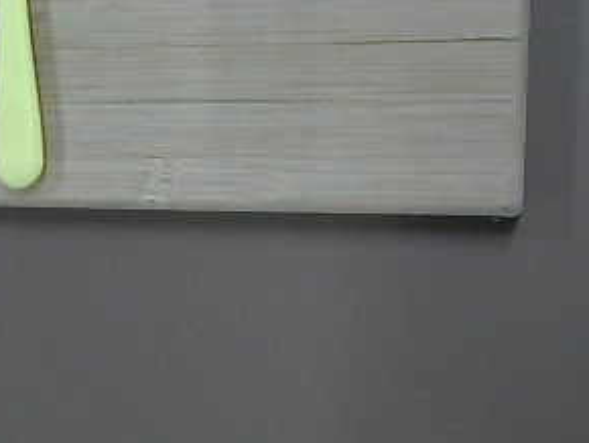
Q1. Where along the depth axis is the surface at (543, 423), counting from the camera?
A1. 33.7 cm

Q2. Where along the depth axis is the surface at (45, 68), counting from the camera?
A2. 40.7 cm

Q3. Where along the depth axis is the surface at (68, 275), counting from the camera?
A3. 41.6 cm

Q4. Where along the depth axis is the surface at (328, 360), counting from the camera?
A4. 37.0 cm

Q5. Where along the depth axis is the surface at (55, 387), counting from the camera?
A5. 41.3 cm

